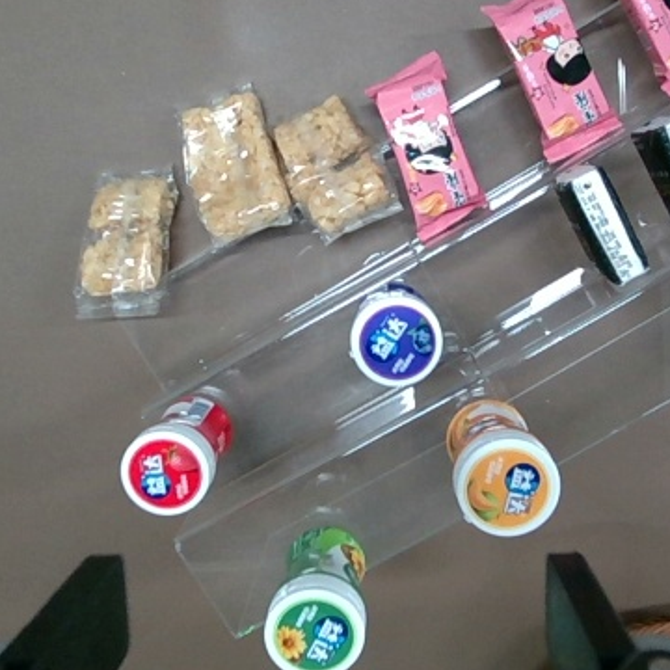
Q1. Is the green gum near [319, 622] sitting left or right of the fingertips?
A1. Left

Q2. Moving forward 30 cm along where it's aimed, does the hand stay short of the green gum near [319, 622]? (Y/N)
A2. N

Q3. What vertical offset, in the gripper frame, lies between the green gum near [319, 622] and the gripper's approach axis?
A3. Down 14.2 cm

